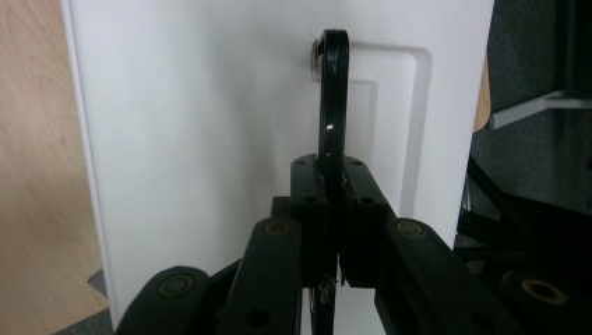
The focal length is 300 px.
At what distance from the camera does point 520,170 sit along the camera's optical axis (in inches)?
56.29

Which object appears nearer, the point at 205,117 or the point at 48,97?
the point at 205,117

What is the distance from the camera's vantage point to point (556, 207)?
3.461 feet

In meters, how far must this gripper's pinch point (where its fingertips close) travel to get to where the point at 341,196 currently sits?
0.022

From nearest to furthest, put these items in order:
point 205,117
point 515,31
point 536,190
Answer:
1. point 205,117
2. point 515,31
3. point 536,190

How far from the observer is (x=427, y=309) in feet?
0.171

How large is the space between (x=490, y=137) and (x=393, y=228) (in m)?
1.482

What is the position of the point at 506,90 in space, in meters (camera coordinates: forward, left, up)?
(1.282, -0.902, 0.333)

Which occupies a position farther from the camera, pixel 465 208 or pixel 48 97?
pixel 465 208

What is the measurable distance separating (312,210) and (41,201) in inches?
10.32

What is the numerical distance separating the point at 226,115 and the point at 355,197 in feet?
0.403

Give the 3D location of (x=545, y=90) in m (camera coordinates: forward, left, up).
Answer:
(1.380, -1.150, 0.359)

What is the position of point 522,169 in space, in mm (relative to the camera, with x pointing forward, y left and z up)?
(1434, -1089, -7)

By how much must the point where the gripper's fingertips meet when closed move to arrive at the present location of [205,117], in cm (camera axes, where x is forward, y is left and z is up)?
(6.8, 6.2, 3.8)

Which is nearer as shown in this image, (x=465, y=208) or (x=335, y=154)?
(x=335, y=154)

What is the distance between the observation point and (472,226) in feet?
4.389

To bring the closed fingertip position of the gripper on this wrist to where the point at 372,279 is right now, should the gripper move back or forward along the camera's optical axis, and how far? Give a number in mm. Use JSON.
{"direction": "back", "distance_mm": 30}

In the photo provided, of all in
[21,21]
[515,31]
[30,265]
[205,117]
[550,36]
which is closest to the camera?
[205,117]

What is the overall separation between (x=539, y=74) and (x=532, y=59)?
0.293ft

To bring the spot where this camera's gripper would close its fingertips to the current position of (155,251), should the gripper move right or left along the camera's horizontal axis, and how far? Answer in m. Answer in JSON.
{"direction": "left", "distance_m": 0.098}

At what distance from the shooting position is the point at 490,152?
132.0 centimetres

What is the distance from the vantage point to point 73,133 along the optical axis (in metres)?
0.239

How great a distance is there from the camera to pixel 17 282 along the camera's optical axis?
0.801 ft

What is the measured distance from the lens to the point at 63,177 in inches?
9.54

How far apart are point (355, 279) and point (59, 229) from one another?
0.269 metres

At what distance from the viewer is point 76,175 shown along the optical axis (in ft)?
0.806

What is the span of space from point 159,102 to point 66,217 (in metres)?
0.156
